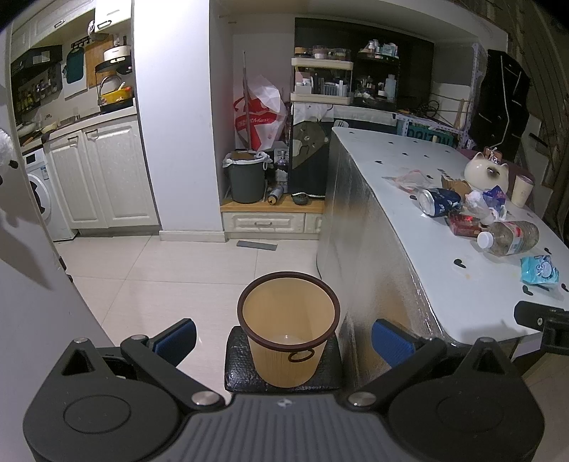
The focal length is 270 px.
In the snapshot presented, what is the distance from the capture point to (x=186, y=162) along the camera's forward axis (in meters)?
1.322

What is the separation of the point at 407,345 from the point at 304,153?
143.0 cm

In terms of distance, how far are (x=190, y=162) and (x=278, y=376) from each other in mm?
1184

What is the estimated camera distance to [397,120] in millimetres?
1189

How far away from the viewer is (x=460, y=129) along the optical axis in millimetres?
1122

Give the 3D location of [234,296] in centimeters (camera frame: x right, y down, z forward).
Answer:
(-24.8, 18.7, 129.8)

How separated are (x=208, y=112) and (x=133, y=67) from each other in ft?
1.718

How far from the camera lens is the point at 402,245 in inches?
16.73

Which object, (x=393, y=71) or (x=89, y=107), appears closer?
(x=393, y=71)

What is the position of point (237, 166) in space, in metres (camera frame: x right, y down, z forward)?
(-0.257, -0.508, 1.380)

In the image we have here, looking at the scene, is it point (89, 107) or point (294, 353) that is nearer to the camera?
point (294, 353)

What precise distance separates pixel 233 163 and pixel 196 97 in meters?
0.421

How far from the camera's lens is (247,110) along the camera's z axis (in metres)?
1.413

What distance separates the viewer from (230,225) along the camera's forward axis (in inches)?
62.57

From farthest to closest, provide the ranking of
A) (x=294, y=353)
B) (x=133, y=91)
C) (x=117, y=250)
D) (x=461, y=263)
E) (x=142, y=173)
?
(x=117, y=250), (x=142, y=173), (x=133, y=91), (x=294, y=353), (x=461, y=263)

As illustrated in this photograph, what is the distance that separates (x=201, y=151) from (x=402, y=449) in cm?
146.1

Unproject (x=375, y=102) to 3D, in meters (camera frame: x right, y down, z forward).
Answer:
(0.489, -0.841, 1.184)

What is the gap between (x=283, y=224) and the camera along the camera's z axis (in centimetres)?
158.4

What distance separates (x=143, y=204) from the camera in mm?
1511

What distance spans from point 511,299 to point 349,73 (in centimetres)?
130.7

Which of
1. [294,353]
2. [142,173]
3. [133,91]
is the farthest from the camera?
[142,173]

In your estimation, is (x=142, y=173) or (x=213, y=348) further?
(x=142, y=173)

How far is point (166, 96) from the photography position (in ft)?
3.522
